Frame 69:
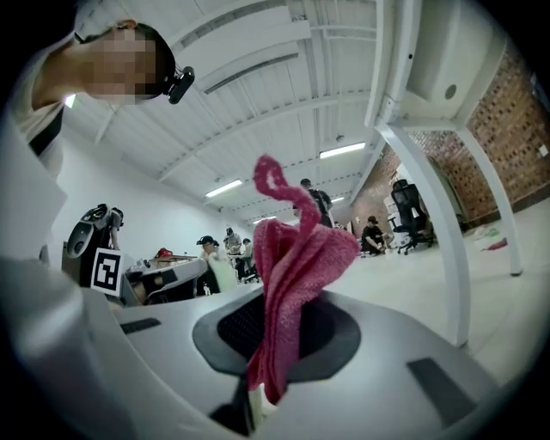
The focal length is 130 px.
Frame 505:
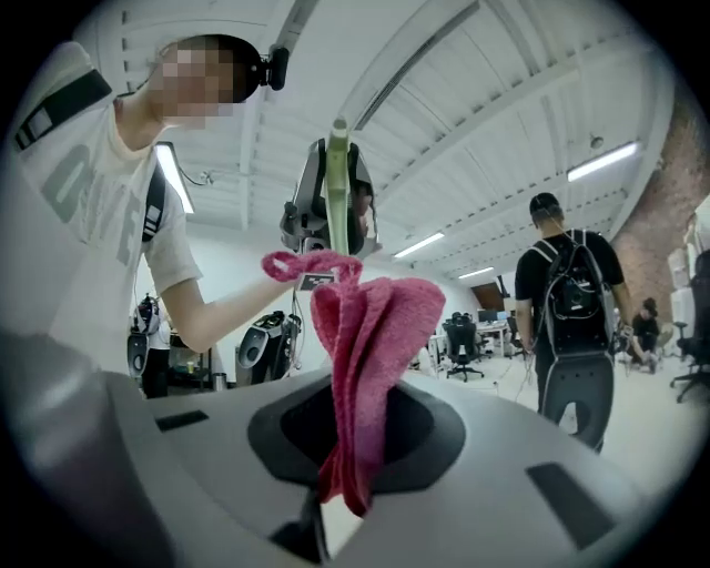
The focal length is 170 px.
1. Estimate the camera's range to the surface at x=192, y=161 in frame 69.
Its depth is about 2.60 m.
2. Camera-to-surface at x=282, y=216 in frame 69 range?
Roughly 6.17 m from the viewpoint.
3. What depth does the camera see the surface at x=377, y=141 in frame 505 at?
The depth is 1.49 m.
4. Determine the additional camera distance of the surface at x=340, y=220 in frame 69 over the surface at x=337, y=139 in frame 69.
3.70 m, approximately.
